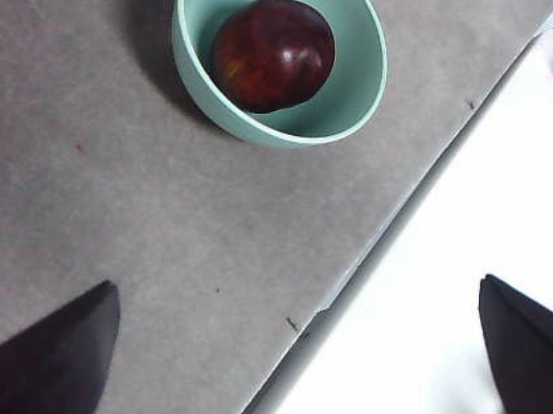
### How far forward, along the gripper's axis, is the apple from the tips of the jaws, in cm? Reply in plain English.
18.8 centimetres from the fingertips.

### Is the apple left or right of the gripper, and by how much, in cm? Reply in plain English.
Looks like 1.4 centimetres left.

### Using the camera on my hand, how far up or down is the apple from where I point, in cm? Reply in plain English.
I'd say 1.6 centimetres up.

